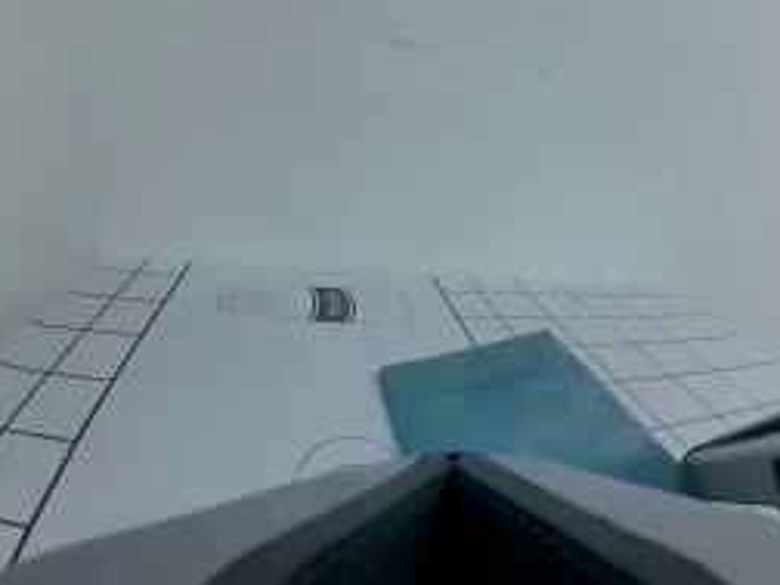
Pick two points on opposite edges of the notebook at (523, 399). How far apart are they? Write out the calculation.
True size ≈ 18.6 cm
Edge pixels: (378, 379), (632, 415)
Size in the image = √((632 - 378)² + (415 - 379)²) = 257 px
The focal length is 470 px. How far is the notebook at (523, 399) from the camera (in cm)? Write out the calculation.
Distance from the camera = focal length · true size / size in the image = 470 · 18.6 / 257 = 34.0 cm
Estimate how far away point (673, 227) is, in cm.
70.3
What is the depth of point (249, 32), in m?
0.46
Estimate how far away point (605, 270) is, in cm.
68.8
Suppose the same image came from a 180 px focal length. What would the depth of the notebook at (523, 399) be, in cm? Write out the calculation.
Distance from the camera = focal length · true size / size in the image = 180 · 18.6 / 257 = 13.0 cm
